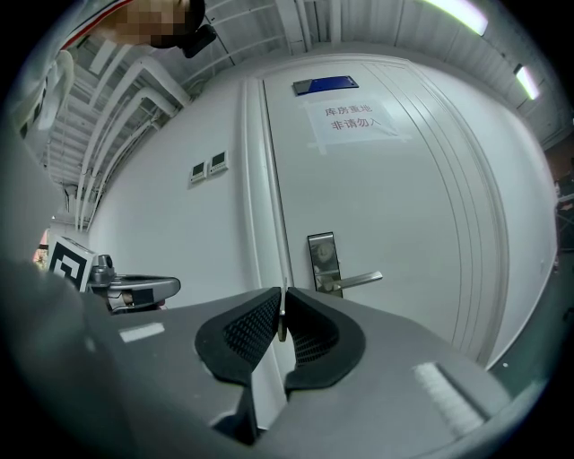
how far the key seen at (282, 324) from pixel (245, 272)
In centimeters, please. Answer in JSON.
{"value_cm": 31.8}
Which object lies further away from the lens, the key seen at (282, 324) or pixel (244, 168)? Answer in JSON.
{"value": "pixel (244, 168)"}
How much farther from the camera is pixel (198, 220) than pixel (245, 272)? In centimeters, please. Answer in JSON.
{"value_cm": 7.1}
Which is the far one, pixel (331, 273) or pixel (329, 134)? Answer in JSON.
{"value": "pixel (329, 134)"}
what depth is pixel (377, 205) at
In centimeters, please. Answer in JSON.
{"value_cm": 32.5}
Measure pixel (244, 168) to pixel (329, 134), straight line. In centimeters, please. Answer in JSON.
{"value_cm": 29.8}
